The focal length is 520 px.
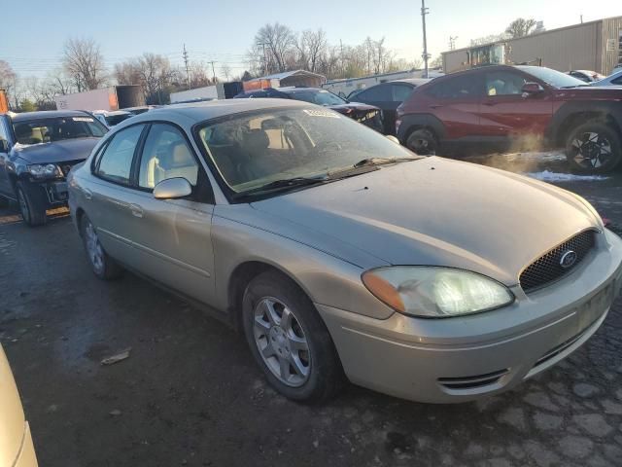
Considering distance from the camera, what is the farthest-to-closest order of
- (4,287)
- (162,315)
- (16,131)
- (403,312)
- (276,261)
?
(16,131) → (4,287) → (162,315) → (276,261) → (403,312)

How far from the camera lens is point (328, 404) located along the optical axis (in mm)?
2713

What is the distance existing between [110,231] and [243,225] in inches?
80.8

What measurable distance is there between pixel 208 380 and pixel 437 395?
147 centimetres

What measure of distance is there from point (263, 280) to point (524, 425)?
1.43m

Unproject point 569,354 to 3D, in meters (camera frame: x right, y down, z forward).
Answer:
(1.20, 0.56, 2.43)

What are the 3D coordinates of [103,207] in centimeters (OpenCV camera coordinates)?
(-174, -22, 438)

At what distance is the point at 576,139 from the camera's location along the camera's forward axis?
754cm

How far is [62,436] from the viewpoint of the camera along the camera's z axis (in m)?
2.74

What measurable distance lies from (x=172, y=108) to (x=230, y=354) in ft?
6.04

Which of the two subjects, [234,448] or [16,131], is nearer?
[234,448]

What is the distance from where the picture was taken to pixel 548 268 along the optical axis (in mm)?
2375

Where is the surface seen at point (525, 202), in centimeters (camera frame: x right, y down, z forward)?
(115, -16, 279)

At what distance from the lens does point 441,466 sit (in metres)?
2.21

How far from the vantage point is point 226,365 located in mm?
3266

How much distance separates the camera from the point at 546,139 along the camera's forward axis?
784 centimetres

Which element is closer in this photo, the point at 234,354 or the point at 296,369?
the point at 296,369

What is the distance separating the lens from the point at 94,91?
133ft

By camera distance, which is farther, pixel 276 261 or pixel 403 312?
pixel 276 261

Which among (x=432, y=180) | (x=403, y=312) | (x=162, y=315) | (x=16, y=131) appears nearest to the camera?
(x=403, y=312)

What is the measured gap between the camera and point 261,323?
289 cm

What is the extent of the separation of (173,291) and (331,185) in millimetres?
1437

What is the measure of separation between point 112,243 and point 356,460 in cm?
298
